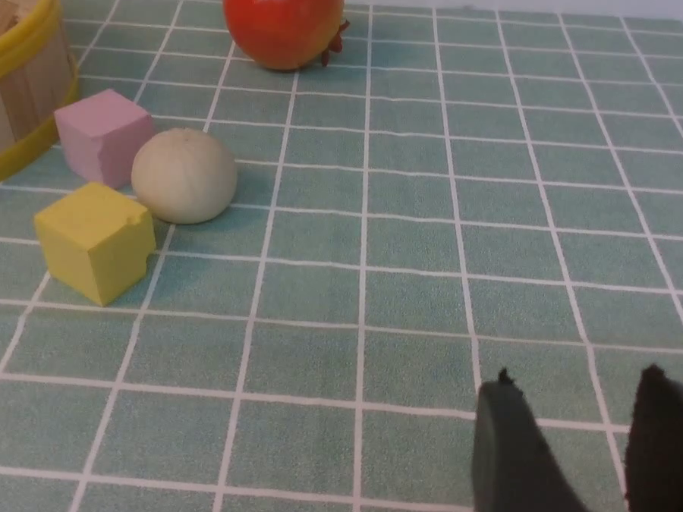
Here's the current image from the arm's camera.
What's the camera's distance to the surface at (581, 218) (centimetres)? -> 37.0 centimetres
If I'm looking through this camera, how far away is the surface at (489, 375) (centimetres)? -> 28.9 centimetres
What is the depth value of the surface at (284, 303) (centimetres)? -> 31.3 centimetres
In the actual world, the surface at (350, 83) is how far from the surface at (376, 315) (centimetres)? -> 20.9 centimetres
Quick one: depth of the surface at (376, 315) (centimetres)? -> 31.0 centimetres
